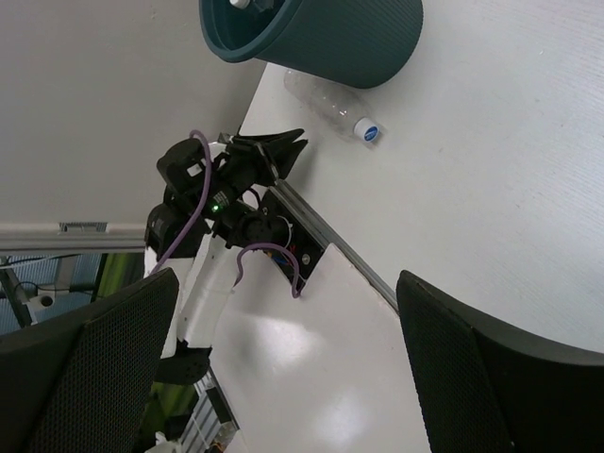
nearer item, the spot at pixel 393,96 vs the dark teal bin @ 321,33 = dark teal bin @ 321,33
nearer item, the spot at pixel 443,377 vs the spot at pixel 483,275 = spot at pixel 443,377
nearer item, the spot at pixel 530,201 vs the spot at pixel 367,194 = spot at pixel 530,201
